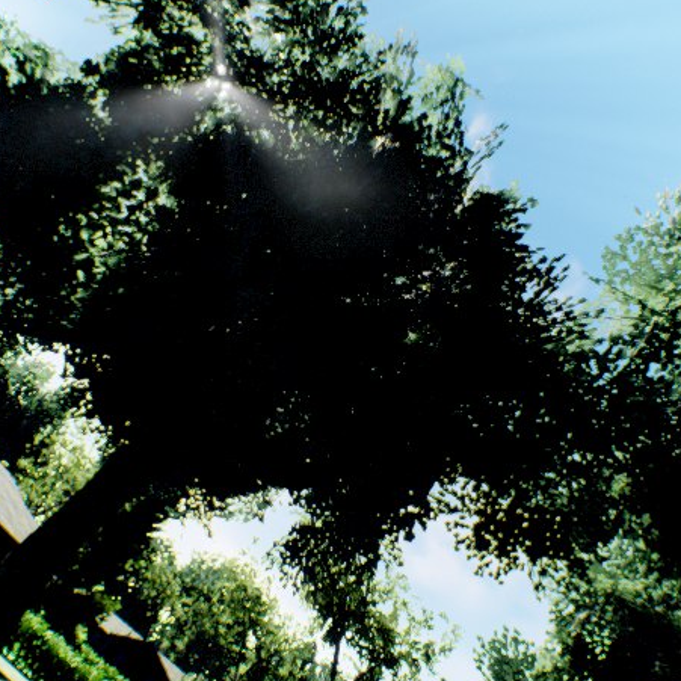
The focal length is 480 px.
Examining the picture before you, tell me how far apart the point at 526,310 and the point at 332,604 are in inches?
1410

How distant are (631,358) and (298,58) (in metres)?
18.6

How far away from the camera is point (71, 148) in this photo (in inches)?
553

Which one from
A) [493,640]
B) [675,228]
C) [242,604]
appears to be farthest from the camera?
[242,604]

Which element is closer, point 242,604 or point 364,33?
point 364,33

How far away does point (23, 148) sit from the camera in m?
11.9

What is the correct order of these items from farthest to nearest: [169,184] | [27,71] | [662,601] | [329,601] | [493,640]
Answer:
[329,601]
[493,640]
[662,601]
[169,184]
[27,71]

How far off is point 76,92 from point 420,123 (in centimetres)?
1110

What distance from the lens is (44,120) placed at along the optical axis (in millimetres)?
13816

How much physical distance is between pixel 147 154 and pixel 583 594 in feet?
94.3

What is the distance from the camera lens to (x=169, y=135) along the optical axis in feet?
51.2

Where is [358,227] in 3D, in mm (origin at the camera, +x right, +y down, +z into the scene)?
(701, -4413, 18378)

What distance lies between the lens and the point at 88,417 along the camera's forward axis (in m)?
22.1

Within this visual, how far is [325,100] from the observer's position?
61.2 ft

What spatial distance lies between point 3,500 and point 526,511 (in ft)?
75.0

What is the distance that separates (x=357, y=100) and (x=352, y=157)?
370 cm

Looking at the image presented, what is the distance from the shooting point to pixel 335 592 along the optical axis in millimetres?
40743

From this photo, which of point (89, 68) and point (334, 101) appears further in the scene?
point (334, 101)

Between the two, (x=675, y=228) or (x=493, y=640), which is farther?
(x=493, y=640)

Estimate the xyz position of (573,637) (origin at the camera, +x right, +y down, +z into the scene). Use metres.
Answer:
(12.03, 15.27, 25.61)

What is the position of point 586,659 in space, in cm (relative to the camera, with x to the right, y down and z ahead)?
(1294, 1663, 2607)

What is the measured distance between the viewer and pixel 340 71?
1746 centimetres

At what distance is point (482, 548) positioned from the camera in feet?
63.0
